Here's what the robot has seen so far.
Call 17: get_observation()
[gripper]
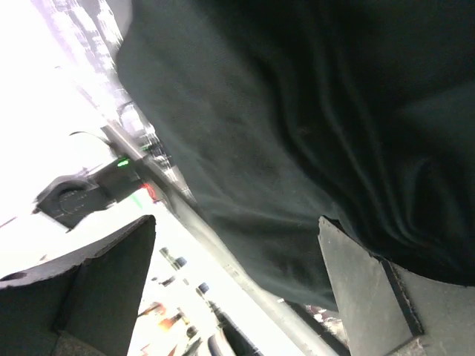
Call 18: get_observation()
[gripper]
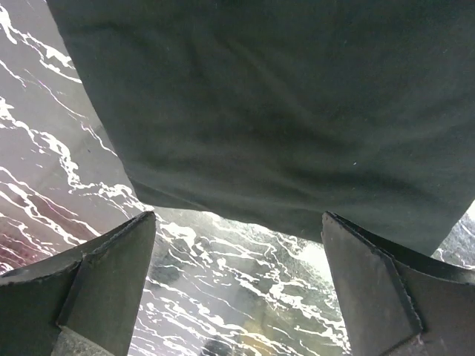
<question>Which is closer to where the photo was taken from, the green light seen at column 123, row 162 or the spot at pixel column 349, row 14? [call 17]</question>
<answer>Comparing how far the green light seen at column 123, row 162 and the spot at pixel column 349, row 14 are from the camera, the nearer is the spot at pixel column 349, row 14.</answer>
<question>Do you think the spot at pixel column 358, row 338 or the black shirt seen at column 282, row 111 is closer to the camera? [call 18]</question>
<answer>Between the spot at pixel column 358, row 338 and the black shirt seen at column 282, row 111, the one closer to the camera is the spot at pixel column 358, row 338.</answer>
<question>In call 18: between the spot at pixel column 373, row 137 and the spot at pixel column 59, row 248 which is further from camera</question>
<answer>Between the spot at pixel column 373, row 137 and the spot at pixel column 59, row 248, the one lying at greater depth is the spot at pixel column 59, row 248.</answer>
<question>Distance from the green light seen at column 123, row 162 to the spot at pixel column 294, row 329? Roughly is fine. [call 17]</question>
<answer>The spot at pixel column 294, row 329 and the green light seen at column 123, row 162 are 35 centimeters apart.</answer>
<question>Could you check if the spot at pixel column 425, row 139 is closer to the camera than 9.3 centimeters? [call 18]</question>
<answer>No</answer>
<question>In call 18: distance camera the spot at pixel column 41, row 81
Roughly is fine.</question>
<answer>The range from the camera to the spot at pixel column 41, row 81 is 23 centimeters.</answer>
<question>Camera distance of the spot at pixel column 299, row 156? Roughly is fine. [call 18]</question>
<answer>In camera coordinates, the spot at pixel column 299, row 156 has a depth of 16 centimeters.</answer>
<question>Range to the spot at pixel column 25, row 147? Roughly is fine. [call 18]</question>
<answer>The distance between the lens and the spot at pixel column 25, row 147 is 28 centimeters.</answer>
